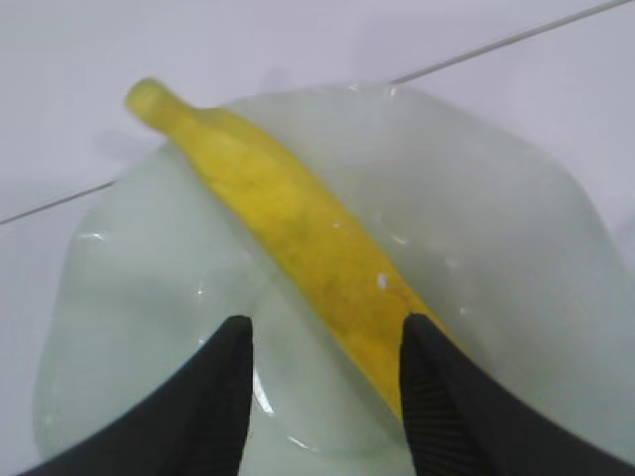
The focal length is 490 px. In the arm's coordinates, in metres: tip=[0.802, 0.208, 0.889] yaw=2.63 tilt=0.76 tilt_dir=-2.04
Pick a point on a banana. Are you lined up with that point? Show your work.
Banana: at (297, 233)
Spot straight below the gripper: (334, 385)
Error right in the image ~ -0.014 m
Error up in the image ~ 0.055 m
Image right, in the arm's axes = (cos(yaw), sin(yaw)) = (cos(2.63), sin(2.63)) = (-0.872, 0.490)
Image up, in the arm's axes = (-sin(yaw), cos(yaw)) = (-0.490, -0.872)
Move = error right * image right + error up * image up = -0.014 * (-0.872, 0.490) + 0.055 * (-0.490, -0.872) = (-0.015, -0.055) m
New position = tip + move = (0.802, 0.208) + (-0.015, -0.055) = (0.787, 0.153) m
Length of the move = sqrt((-0.015)**2 + (-0.055)**2) = 0.057 m
Lined up (within 0.02 m)? 0.057 >= 0.02, so no
